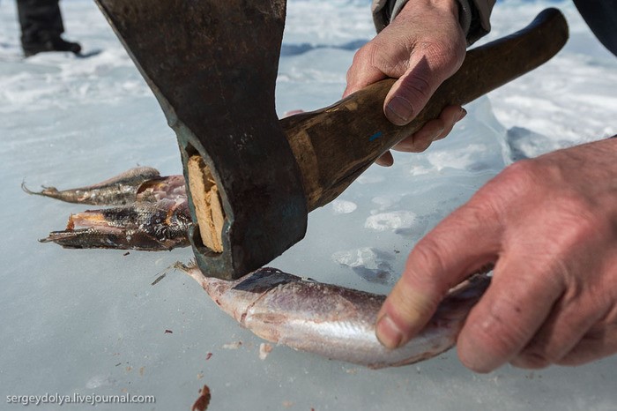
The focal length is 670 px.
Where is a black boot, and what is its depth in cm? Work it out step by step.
Pixel: (51, 46)
Edge pixels: (23, 48), (79, 45)
Size in the image = √((79 − 23)² + (48 − 45)²) = 56 px
Actual size ≈ 24.4 cm
Depth = focal length × actual size / size in the image = 670 × 24.4 / 56 = 291.9 cm
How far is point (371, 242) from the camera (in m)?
0.992
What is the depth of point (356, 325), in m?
0.726
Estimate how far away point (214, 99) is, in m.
0.664
